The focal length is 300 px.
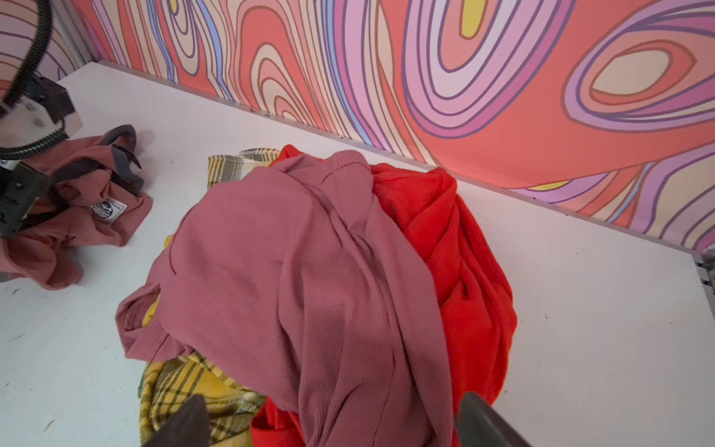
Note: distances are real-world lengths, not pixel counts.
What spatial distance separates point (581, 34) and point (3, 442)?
0.72m

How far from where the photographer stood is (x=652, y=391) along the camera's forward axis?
0.36 metres

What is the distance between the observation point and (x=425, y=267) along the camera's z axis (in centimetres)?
20.6

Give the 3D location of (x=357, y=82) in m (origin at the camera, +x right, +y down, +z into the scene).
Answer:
(-0.004, -0.216, 0.511)

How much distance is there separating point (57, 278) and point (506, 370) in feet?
1.55

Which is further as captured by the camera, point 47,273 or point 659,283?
point 659,283

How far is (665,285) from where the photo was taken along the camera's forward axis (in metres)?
0.44

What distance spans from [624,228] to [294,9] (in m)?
0.61

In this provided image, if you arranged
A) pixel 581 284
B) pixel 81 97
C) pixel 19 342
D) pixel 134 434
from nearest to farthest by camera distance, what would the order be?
1. pixel 134 434
2. pixel 19 342
3. pixel 581 284
4. pixel 81 97

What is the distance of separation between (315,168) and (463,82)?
305 mm

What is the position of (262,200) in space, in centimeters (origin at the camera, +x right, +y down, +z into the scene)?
(-7.9, -1.7, 24.5)

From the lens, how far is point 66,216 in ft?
1.13

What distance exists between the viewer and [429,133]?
527 mm

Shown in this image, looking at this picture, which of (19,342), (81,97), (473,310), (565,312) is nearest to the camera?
(473,310)

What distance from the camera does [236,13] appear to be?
1.631ft

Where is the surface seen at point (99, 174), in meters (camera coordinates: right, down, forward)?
(-0.327, -0.058, 0.358)

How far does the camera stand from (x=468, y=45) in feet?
1.41

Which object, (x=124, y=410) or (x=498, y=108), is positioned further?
(x=498, y=108)

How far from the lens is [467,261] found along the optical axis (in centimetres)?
26.4

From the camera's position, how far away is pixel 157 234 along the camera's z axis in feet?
1.28

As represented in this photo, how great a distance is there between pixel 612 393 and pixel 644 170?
291 mm

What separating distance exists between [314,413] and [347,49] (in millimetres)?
469

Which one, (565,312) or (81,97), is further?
(81,97)
